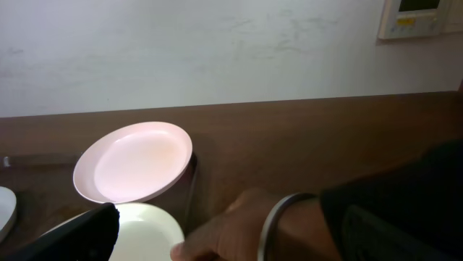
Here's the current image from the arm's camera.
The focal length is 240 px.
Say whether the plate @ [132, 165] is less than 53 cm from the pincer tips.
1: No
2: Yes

2

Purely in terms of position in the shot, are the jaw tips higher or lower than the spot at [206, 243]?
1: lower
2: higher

2

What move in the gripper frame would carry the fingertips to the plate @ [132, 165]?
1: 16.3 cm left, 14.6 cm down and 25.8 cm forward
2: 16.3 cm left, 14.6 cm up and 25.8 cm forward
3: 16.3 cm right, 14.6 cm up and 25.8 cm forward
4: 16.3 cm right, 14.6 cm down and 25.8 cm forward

1

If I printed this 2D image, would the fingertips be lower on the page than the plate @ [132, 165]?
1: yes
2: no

1

